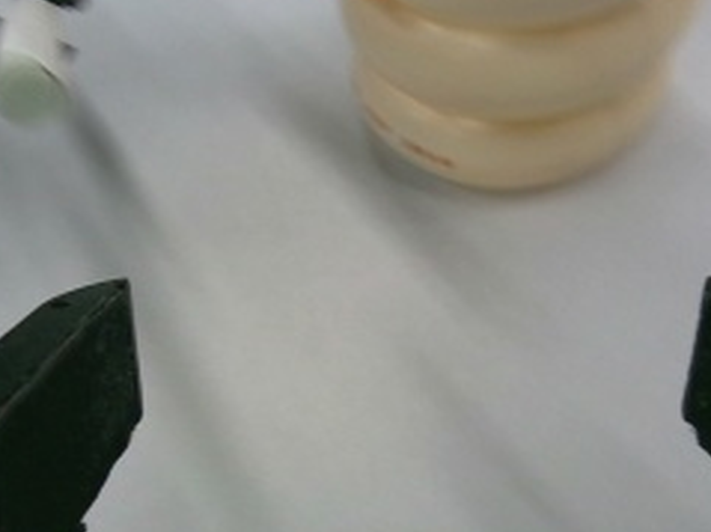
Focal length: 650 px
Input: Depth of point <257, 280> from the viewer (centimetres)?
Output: Roughly 20.8 centimetres.
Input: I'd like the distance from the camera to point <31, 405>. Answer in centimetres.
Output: I'd say 6.7 centimetres.
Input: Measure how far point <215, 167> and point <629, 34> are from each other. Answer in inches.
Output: Just about 5.6 inches.
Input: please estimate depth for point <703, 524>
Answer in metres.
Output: Point <703, 524> sits about 0.158 metres away.
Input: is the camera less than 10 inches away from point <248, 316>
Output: Yes.
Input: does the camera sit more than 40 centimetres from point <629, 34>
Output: No.
